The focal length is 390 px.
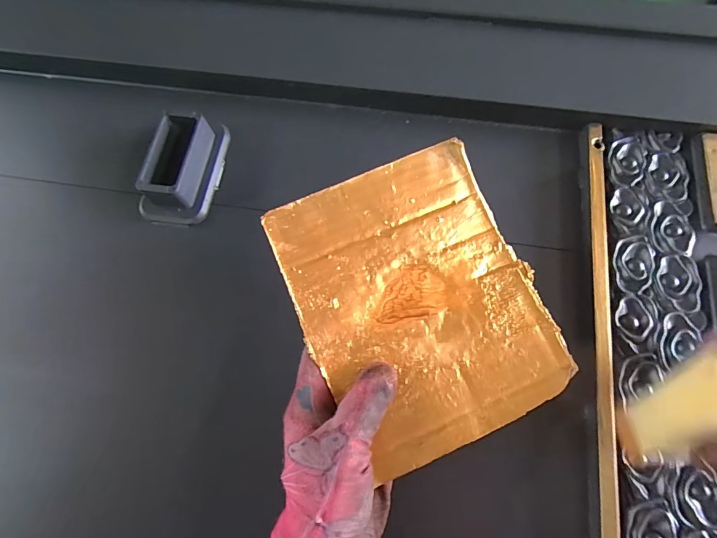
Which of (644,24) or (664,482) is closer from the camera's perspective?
(664,482)

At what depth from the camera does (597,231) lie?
29.0cm

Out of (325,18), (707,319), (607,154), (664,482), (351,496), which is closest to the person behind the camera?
(351,496)

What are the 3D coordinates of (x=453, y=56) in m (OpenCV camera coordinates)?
(0.088, -0.196, 0.357)

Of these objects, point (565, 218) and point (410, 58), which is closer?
point (565, 218)

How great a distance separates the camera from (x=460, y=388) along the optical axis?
23.0 cm

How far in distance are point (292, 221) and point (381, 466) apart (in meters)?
0.155

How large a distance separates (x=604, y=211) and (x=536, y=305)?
0.118 metres

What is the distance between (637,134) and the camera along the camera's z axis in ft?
1.050

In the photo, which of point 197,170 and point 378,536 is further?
point 197,170

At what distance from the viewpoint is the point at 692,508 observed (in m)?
0.236

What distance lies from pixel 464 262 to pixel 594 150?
0.545 feet

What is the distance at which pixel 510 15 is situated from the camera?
33.9 cm

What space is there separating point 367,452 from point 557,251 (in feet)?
0.697

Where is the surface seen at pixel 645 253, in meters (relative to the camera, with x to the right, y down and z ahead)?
(0.213, -0.011, 0.288)

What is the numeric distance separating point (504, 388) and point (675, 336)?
14.2cm

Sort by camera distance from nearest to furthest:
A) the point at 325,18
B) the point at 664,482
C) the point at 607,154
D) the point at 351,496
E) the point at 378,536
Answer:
the point at 351,496 → the point at 378,536 → the point at 664,482 → the point at 607,154 → the point at 325,18

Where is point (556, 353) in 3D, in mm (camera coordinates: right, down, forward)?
(116, 50, 228)

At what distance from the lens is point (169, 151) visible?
12.82 inches

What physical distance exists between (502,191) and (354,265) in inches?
6.40

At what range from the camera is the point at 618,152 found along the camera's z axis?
1.032 ft

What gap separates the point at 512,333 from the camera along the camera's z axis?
0.234 metres

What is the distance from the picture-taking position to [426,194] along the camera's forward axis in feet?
0.828
